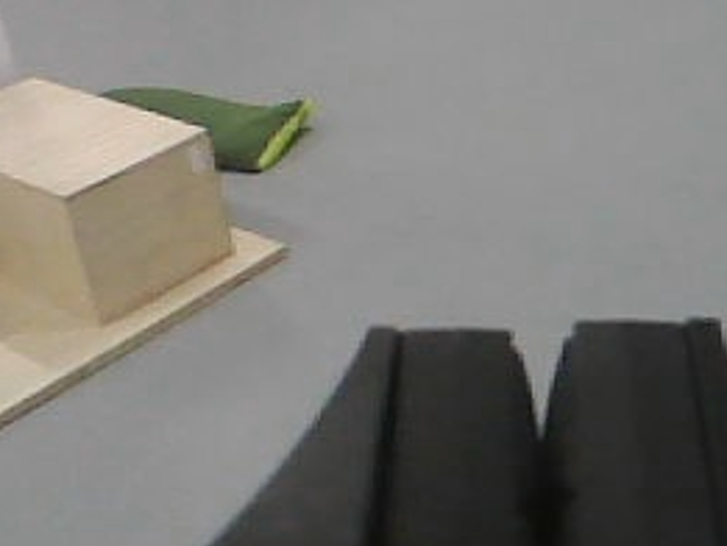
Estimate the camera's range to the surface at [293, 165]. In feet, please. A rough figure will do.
About 8 ft
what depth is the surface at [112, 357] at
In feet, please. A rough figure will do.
About 6 ft
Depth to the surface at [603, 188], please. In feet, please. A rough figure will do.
About 7 ft
